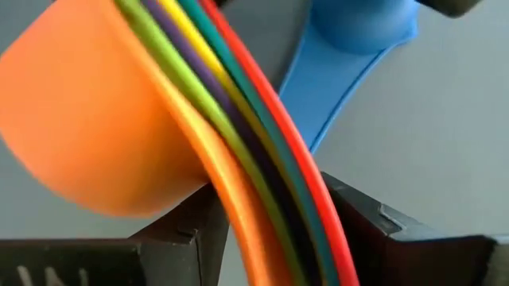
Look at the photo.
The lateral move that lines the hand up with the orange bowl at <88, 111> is 6cm left.
